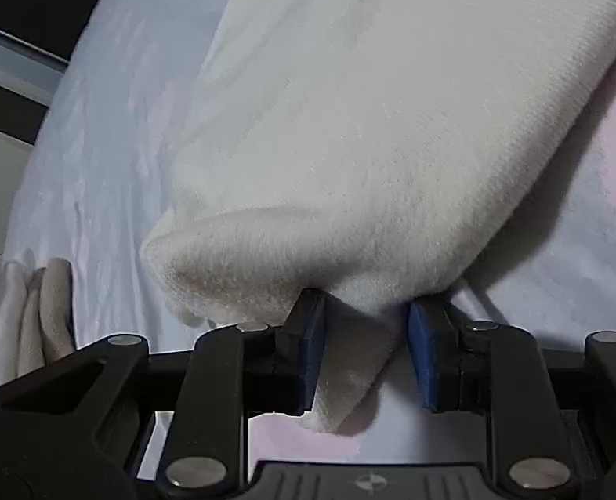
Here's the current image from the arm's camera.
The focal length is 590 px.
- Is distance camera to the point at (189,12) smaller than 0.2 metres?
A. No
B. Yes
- A.
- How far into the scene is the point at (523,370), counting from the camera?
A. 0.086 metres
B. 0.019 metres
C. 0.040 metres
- A.
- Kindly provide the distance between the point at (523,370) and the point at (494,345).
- 0.010 metres
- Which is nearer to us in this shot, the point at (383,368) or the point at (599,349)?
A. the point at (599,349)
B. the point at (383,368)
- A.
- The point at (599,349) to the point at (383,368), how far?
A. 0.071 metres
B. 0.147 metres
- A.
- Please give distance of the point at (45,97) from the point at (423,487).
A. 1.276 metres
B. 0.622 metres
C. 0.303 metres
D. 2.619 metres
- D.
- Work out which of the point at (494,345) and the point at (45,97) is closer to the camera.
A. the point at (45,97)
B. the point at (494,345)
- B.
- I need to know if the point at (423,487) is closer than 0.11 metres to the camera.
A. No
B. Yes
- B.
